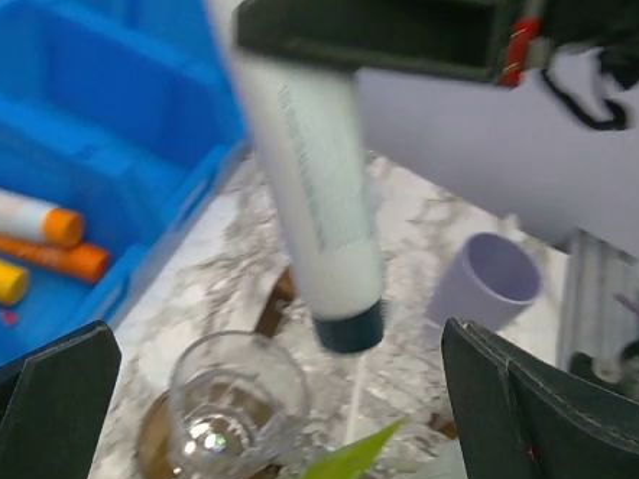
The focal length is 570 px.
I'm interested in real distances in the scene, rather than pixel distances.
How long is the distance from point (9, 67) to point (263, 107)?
1.538 feet

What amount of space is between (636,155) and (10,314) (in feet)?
2.176

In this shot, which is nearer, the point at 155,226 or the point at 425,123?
the point at 155,226

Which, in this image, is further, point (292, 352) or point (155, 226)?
point (292, 352)

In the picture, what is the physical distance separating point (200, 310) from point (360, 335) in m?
0.310

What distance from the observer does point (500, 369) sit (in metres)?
0.109

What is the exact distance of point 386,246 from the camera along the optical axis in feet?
2.025

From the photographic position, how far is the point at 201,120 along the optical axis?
0.545 m

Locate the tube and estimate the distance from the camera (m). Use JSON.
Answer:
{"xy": [310, 168], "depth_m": 0.179}

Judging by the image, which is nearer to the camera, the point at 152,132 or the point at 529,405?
the point at 529,405

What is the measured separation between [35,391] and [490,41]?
0.512ft

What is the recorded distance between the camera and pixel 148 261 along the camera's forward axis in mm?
457

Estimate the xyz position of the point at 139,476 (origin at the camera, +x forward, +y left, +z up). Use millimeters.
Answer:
(385, 126, -166)

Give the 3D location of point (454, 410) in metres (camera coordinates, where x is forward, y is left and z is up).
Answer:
(0.140, -0.034, -0.043)

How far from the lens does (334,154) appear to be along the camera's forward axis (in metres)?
0.179

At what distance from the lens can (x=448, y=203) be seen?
704 mm

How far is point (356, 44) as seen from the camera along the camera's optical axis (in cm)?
17.1

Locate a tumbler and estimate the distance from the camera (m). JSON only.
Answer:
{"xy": [232, 407], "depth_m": 0.391}

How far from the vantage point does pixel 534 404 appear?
9.4 cm
